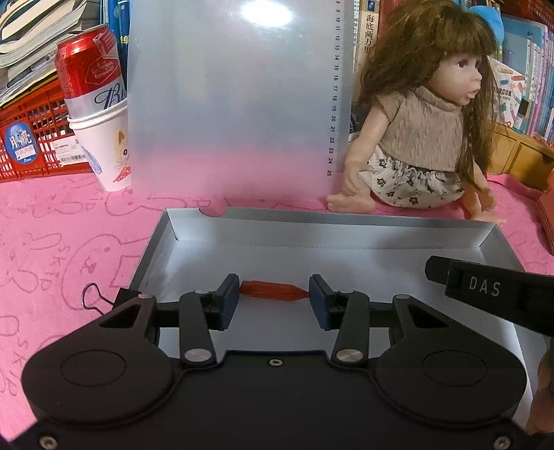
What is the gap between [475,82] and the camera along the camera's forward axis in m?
0.159

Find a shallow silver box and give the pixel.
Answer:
[311,235]

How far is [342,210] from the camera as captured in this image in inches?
9.00

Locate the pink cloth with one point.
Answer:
(62, 235)

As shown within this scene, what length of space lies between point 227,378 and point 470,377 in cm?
6.0

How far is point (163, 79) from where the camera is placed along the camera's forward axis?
20.8cm

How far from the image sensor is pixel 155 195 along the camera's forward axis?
24.9 cm

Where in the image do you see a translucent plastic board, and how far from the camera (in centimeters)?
[228, 103], 22.3 centimeters

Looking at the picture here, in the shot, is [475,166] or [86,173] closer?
[475,166]

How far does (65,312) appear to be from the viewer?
0.142m

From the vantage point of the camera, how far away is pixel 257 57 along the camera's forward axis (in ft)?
0.673

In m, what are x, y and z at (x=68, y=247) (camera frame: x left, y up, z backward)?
(0.201, -0.028, -0.191)

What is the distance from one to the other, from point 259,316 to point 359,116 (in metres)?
0.214

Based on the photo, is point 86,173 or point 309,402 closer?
point 309,402

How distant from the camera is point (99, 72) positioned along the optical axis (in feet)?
0.540

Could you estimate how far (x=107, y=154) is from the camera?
221mm

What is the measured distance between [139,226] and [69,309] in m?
0.102

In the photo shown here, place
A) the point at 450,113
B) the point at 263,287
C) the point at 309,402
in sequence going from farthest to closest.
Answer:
1. the point at 450,113
2. the point at 263,287
3. the point at 309,402

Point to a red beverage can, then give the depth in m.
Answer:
[89, 65], 0.153 m

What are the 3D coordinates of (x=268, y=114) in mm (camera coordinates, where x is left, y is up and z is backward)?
(7, 96, -227)

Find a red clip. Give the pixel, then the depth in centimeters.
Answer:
[273,290], 16.4 centimeters

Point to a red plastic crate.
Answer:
(33, 138)

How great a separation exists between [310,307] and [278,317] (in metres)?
0.022
